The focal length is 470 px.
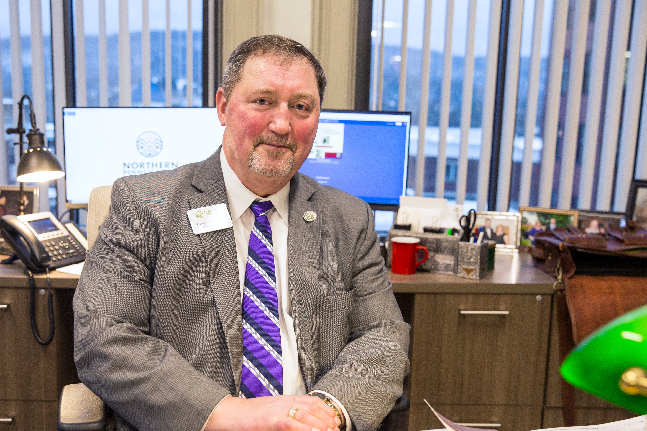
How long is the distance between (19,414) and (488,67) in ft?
8.37

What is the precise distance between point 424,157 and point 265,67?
1503 mm

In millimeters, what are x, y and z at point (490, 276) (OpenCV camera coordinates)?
(613, 225, 1707)

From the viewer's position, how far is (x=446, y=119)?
2480 millimetres

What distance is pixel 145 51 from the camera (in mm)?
2369

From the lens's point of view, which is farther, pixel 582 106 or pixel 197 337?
pixel 582 106

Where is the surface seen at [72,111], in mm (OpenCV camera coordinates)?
(-1071, -445, 1988)

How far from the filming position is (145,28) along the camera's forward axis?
235 centimetres

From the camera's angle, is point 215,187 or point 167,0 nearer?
point 215,187

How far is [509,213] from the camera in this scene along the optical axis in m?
2.15

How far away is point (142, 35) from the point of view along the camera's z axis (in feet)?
7.75

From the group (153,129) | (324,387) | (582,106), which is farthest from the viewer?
(582,106)

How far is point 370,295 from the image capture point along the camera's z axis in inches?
51.1

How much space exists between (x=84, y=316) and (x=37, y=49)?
1.91m

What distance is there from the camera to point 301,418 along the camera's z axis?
0.97 meters

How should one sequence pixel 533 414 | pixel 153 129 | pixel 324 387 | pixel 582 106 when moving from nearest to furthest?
pixel 324 387
pixel 533 414
pixel 153 129
pixel 582 106

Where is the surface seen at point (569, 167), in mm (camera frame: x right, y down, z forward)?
(1328, -259, 2510)

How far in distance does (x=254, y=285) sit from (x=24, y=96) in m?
1.37

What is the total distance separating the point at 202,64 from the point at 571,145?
2023mm

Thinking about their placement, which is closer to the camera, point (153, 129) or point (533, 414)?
point (533, 414)

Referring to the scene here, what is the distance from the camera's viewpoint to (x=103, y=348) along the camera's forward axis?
1005mm

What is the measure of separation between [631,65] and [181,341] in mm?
2646

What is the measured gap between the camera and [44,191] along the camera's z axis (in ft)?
7.84
